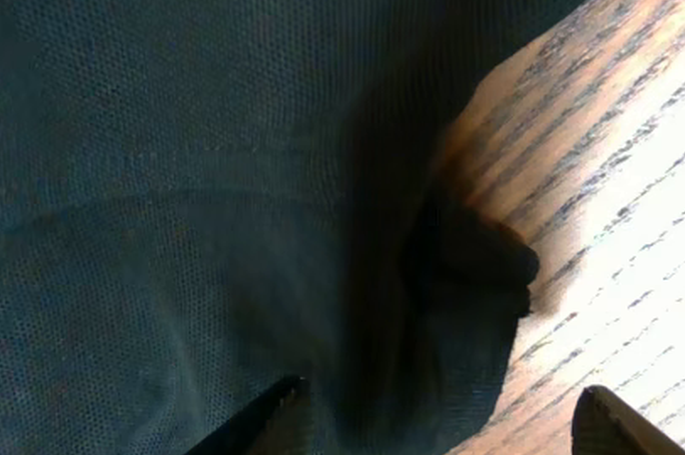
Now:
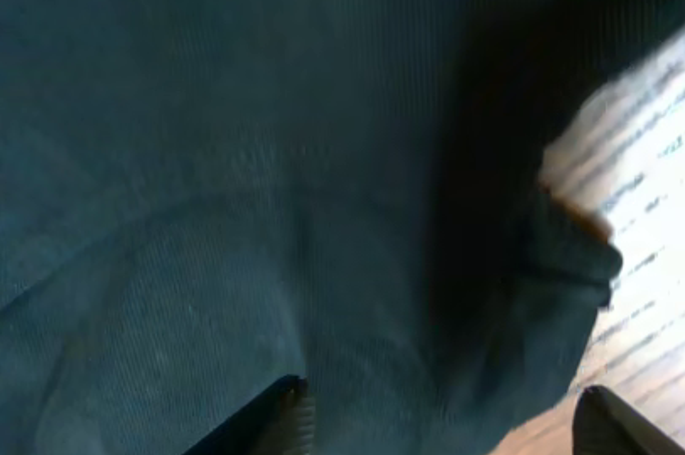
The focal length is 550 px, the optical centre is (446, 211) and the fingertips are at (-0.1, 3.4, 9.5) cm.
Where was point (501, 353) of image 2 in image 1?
[413, 374]
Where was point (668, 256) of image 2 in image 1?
[587, 263]
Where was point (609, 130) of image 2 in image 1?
[518, 128]
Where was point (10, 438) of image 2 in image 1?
out of view
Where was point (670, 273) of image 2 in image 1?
[590, 281]
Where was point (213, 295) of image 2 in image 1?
[88, 322]
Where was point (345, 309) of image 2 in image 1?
[244, 335]
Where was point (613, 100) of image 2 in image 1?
[521, 95]
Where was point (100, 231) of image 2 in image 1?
out of view
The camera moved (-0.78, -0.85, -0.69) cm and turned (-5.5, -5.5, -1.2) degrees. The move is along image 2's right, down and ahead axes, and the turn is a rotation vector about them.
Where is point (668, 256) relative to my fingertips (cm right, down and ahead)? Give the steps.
In image 1: (587, 263)
Lens distortion: small
Without the rotation = (587, 263) rotated by (5.5, 5.5, 1.2) degrees = (643, 214)
Shift in y = 214 - 256 = -42 px
Pixels from centre = 214 - 211 = 3 px
Depth = (focal length * move down - pixels from centre * move ahead) / shift = (550 * (-0.85) - 3 * (-0.69)) / (-42) = (-467.5 - (-2.07)) / (-42) = -465.43 / (-42) = 11.1 cm
Right of the camera = (x - centre x) * depth / focal length = (668 - 446) * 11.1 / 550 = 4.5 cm
Down from the camera = (y - centre y) * depth / focal length = (256 - 211) * 11.1 / 550 = 0.9 cm
Offset = (right, down, depth) - fingertips = (4.5, 0.9, 11.1) - (-0.1, 3.4, 9.5) = (4.6, -2.5, 1.6) cm
Is that point where the fingertips would close? no
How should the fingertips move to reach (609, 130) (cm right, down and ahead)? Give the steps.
In image 1: (518, 128)
Lens distortion: small
Without the rotation = (518, 128) rotated by (5.5, 5.5, 1.2) degrees = (577, 73)
Shift in y = 73 - 130 = -57 px
Pixels from centre = 73 - 211 = -138 px
Depth = (focal length * move down - pixels from centre * move ahead) / shift = (550 * (-0.85) - (-138) * (-0.69)) / (-57) = (-467.5 - 95.22) / (-57) = -562.72 / (-57) = 9.9 cm
Right of the camera = (x - centre x) * depth / focal length = (609 - 446) * 9.9 / 550 = 2.9 cm
Down from the camera = (y - centre y) * depth / focal length = (130 - 211) * 9.9 / 550 = -1.5 cm
Offset = (right, down, depth) - fingertips = (2.9, -1.5, 9.9) - (-0.1, 3.4, 9.5) = (3.0, -4.9, 0.4) cm
Is that point where the fingertips would close? no
